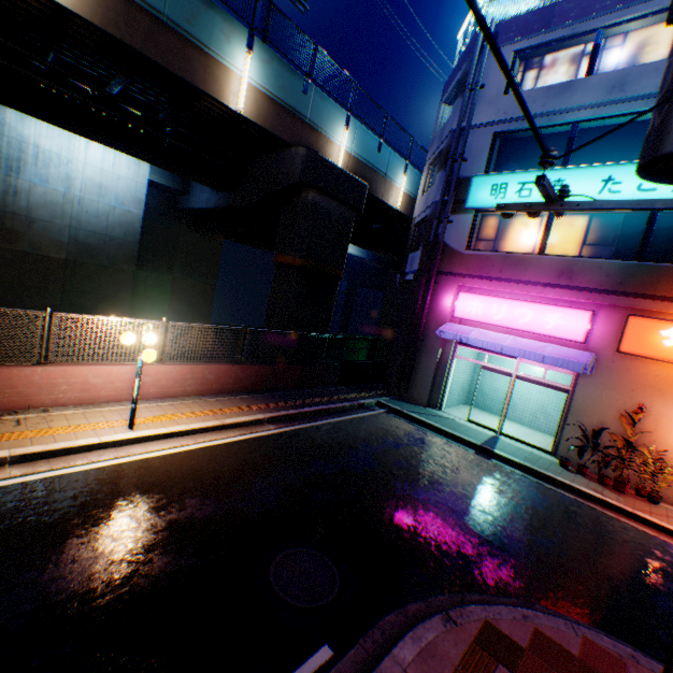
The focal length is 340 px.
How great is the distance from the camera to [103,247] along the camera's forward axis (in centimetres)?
1722

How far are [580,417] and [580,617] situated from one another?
24.9 ft

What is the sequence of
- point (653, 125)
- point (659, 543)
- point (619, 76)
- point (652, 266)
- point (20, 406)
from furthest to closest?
point (619, 76)
point (652, 266)
point (659, 543)
point (20, 406)
point (653, 125)

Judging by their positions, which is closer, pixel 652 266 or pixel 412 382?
pixel 652 266

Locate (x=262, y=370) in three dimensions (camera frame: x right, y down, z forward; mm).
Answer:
(-2591, 1194, 12126)

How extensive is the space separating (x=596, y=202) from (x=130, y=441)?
29.1 feet

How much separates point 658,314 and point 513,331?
160 inches

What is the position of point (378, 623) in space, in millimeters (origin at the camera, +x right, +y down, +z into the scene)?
(561, 3773, 4558)

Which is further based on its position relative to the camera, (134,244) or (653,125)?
(134,244)

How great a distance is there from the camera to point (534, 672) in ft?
13.5

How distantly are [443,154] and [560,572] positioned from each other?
49.8ft

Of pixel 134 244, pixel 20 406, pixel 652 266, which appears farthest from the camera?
pixel 134 244

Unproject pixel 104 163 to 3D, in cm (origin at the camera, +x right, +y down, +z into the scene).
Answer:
(-1116, -832, 1646)

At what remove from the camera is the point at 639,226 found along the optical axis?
36.0ft

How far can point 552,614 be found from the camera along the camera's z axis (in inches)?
209

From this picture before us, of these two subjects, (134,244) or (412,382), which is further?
(134,244)

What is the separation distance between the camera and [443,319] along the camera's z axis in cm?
1447

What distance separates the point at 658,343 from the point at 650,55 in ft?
30.3

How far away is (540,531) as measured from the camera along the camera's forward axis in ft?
24.8

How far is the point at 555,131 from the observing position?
41.4ft

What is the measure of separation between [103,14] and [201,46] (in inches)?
103

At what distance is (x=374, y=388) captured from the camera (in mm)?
16261

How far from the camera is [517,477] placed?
10.1 metres
